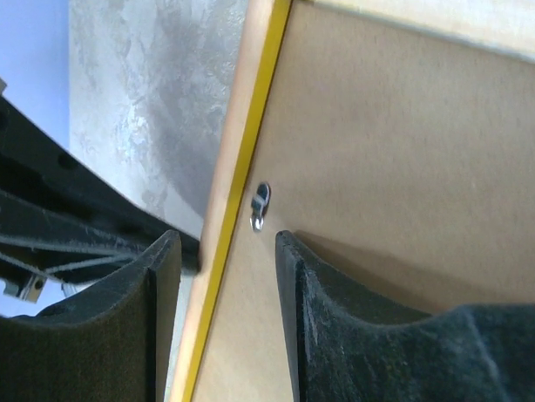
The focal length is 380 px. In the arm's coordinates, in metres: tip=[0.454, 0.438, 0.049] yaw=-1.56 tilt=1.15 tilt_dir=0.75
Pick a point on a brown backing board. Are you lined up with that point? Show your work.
Brown backing board: at (424, 157)
Where the gripper would land if lowered straight down: (281, 228)
Error right in the picture ≈ 0.062 m
Error up in the picture ≈ 0.033 m
Picture right, in the arm's axes = (cos(yaw), sin(yaw)) = (cos(-1.56), sin(-1.56)) = (0.011, -1.000)
Picture up, in the arm's axes = (-sin(yaw), cos(yaw)) = (1.000, 0.011)
Move = error right × picture right + error up × picture up = 0.062 × (0.011, -1.000) + 0.033 × (1.000, 0.011) = (0.034, -0.062) m
Target = tip + move = (0.454, 0.438) + (0.034, -0.062) = (0.488, 0.376) m
Length of the move = √(0.034² + (-0.062)²) = 0.071 m
Lined up (within 0.02 m)? 0.071 ≥ 0.02, so no
